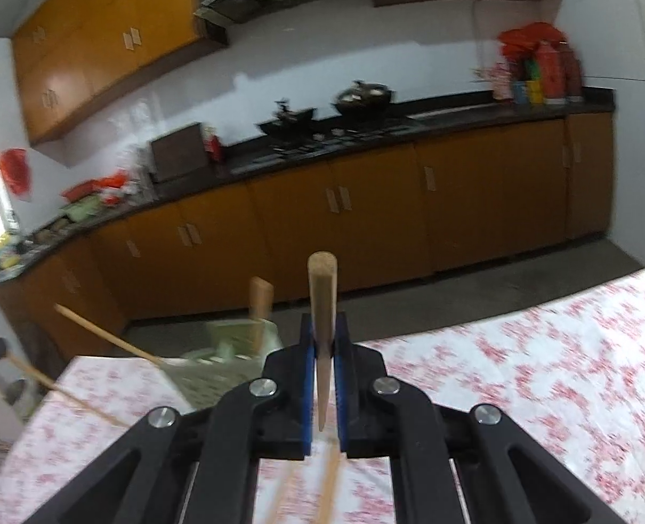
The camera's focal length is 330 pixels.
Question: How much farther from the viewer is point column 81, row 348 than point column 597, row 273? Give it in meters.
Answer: Approximately 0.22 m.

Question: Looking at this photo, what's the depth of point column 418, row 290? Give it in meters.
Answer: Approximately 1.56 m.

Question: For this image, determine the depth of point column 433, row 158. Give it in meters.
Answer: Approximately 1.28 m.

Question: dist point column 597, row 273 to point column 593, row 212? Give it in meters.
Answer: Approximately 0.35 m.

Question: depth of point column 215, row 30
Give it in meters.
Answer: Approximately 1.36 m.

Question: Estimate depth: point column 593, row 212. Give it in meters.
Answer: Approximately 1.29 m.

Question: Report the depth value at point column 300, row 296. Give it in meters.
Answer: Approximately 1.66 m.

